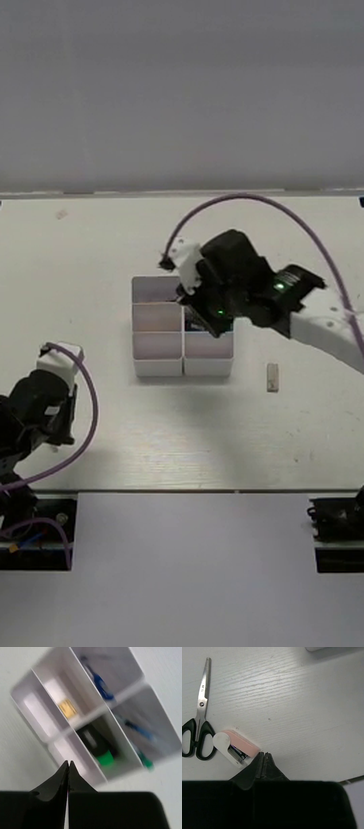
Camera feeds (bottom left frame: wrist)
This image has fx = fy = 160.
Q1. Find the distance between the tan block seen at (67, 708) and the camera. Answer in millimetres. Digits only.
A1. 293

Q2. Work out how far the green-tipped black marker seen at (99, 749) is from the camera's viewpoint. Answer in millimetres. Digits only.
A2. 255

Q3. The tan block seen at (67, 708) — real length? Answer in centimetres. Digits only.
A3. 3.3

